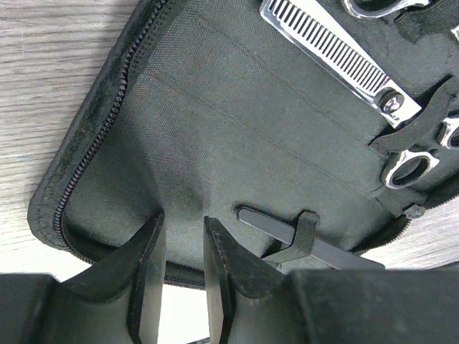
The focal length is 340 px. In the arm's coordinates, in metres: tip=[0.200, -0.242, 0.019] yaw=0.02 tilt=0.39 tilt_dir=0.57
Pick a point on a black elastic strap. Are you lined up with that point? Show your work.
Black elastic strap: at (398, 140)
Going straight down, the gripper lands at: (178, 214)
Offset right in the picture ≈ 0.105 m
Offset up in the picture ≈ 0.026 m
Picture right, in the arm's axes = (cos(yaw), sin(yaw)) = (cos(0.02), sin(0.02)) = (1.000, 0.020)
Picture up, in the arm's axes = (-sin(yaw), cos(yaw)) = (-0.020, 1.000)
Move = offset right · picture right + offset up · picture up = 0.105 · (1.000, 0.020) + 0.026 · (-0.020, 1.000) = (0.104, 0.028) m
Goal = tip + move = (0.200, -0.242) + (0.104, 0.028) = (0.304, -0.214) m
Length of the move = √(0.104² + 0.028²) = 0.108 m
Lined up (within 0.02 m)? 0.108 ≥ 0.02, so no
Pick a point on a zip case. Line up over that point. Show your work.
Zip case: at (224, 129)
Going straight down, the gripper lands at: (178, 214)
Offset right in the picture ≈ 0.019 m
Offset up in the picture ≈ 0.043 m
Picture right, in the arm's axes = (cos(yaw), sin(yaw)) = (cos(0.02), sin(0.02)) = (1.000, 0.020)
Picture up, in the arm's axes = (-sin(yaw), cos(yaw)) = (-0.020, 1.000)
Move = offset right · picture right + offset up · picture up = 0.019 · (1.000, 0.020) + 0.043 · (-0.020, 1.000) = (0.018, 0.043) m
Goal = tip + move = (0.200, -0.242) + (0.018, 0.043) = (0.218, -0.199) m
Length of the move = √(0.018² + 0.043²) = 0.047 m
Lined up already (within 0.02 m)? 0.047 ≥ 0.02, so no
